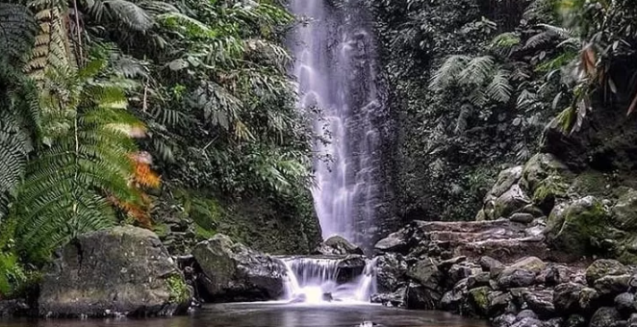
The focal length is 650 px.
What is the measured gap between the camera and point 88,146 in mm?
6883

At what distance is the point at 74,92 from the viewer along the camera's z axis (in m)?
6.97

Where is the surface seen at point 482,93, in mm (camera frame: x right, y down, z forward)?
(3455, -1469, 13766)

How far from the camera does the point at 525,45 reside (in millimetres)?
13289

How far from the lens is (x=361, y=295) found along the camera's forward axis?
355 inches

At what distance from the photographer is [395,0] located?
17.5 metres

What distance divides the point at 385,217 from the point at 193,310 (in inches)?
358

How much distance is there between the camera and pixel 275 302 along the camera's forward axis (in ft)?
27.1

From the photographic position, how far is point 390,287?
8.92 meters

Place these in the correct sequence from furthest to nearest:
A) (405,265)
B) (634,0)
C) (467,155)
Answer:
(467,155) → (405,265) → (634,0)

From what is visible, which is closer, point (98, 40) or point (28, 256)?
point (28, 256)

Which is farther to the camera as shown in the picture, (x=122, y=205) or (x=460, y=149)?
(x=460, y=149)

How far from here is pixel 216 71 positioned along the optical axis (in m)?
10.3

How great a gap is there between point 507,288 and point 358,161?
10.3m

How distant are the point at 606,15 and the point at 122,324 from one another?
4.64m

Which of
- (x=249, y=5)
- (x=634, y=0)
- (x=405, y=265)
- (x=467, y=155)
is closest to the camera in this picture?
(x=634, y=0)

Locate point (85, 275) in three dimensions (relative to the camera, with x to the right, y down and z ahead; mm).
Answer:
(-2185, 1050, 6121)

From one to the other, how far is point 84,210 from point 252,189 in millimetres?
4695

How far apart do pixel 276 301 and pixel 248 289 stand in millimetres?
512

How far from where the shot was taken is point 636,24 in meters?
5.13

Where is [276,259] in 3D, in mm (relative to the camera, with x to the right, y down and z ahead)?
(-577, 1319, 9008)

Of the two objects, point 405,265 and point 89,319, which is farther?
point 405,265

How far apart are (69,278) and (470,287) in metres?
3.94
